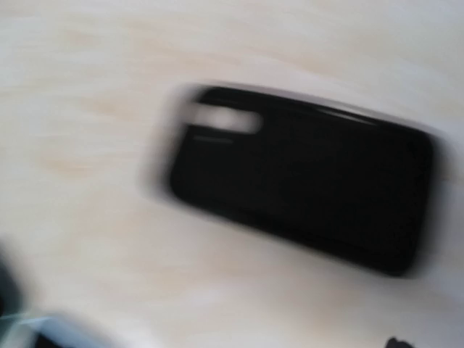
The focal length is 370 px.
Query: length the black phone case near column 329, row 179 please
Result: 13.7 cm
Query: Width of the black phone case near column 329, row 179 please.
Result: 7.4 cm
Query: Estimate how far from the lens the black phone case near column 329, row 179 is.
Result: 17.9 cm
